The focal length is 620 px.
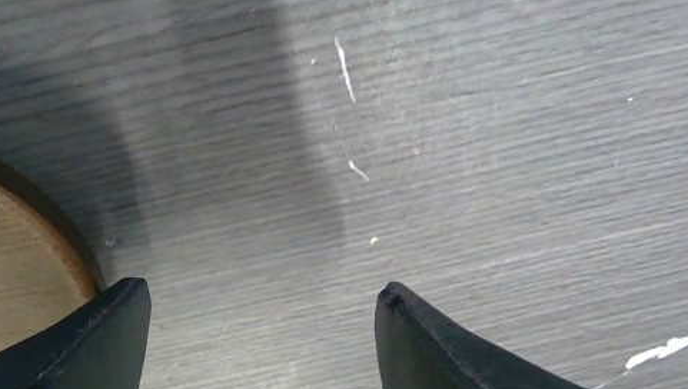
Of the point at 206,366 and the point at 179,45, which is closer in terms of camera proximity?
the point at 179,45

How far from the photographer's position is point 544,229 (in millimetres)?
182

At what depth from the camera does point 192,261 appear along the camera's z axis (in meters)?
0.162

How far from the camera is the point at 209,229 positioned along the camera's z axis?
0.159 m

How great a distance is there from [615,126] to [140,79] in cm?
12.2

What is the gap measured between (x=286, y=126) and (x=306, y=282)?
0.153 ft

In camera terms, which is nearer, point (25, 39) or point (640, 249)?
point (25, 39)

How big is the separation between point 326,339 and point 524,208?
0.067 meters

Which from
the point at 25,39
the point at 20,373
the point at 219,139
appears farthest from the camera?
the point at 219,139

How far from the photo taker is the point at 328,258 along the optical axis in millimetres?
171

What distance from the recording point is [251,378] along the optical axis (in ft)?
0.606

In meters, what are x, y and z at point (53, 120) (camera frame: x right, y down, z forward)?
(-0.067, -0.017, 0.137)

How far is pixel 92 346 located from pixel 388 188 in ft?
0.291

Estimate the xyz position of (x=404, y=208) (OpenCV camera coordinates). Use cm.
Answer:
(1.6, 0.4, 16.9)

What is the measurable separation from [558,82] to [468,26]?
0.029 m

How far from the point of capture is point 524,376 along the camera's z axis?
0.297 ft

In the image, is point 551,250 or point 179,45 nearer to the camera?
point 179,45

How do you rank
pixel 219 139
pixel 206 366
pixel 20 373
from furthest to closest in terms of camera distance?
1. pixel 206 366
2. pixel 219 139
3. pixel 20 373

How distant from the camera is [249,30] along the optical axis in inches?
5.45

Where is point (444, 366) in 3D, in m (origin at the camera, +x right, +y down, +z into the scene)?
(0.015, 0.026, 0.094)

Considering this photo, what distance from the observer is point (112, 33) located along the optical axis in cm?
13.2

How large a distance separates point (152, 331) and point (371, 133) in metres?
0.082

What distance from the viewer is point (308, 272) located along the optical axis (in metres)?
0.172
